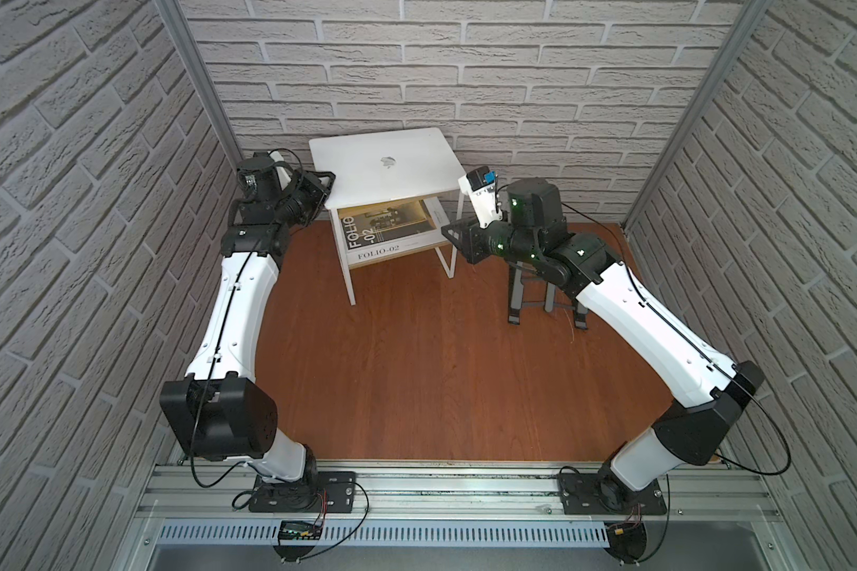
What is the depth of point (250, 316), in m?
0.48
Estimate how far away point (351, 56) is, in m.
0.87
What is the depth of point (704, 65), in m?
0.88
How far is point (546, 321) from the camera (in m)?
1.00
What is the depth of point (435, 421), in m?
0.84
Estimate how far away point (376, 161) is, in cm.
81.5
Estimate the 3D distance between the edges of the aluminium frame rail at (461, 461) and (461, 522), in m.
0.11
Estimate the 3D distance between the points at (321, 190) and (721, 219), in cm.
88.7
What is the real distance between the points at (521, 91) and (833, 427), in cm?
87.4
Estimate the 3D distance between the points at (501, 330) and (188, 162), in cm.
85.1
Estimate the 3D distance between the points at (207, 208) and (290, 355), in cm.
42.0
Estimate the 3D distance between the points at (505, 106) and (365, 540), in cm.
99.7
